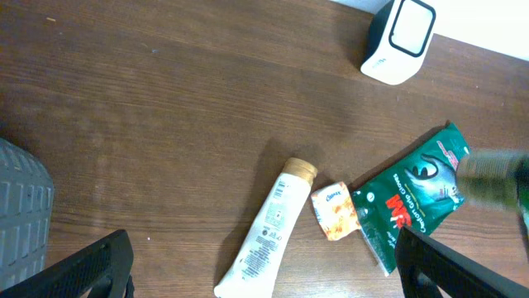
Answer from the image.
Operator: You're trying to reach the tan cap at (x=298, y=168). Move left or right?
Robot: Right, as far as I can tell.
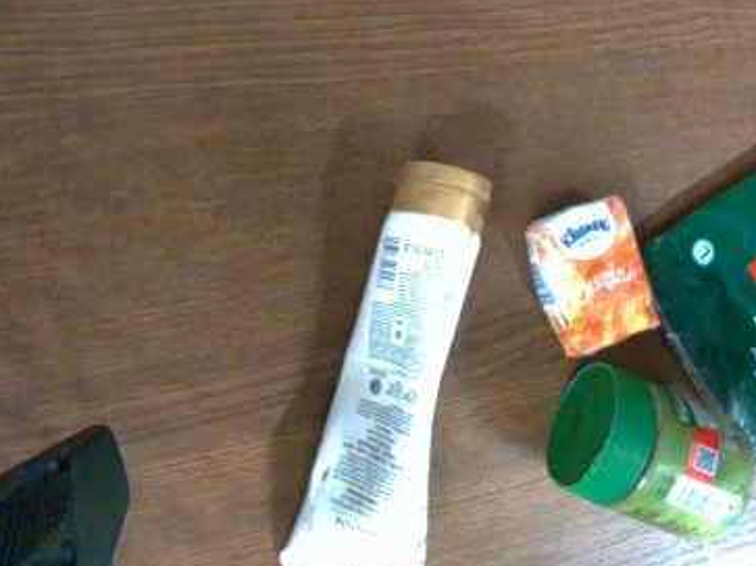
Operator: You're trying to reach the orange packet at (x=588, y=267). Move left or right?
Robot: Right, as far as I can tell.
